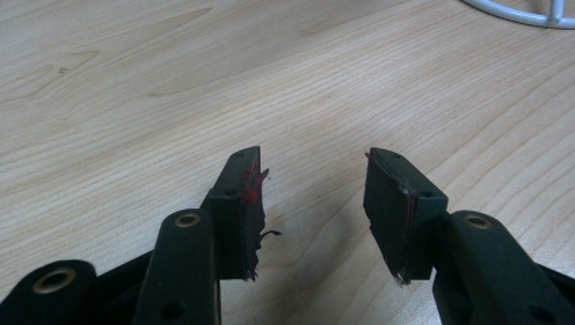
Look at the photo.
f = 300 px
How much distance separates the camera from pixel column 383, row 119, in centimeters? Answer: roughly 14.2 centimeters
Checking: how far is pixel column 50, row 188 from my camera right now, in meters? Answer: roughly 0.130 meters
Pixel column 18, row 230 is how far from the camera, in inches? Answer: roughly 4.8 inches
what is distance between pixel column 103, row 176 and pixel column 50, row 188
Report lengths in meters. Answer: roughly 0.023 meters
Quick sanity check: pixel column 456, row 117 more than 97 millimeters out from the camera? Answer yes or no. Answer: yes
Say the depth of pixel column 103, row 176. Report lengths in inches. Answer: roughly 5.2 inches
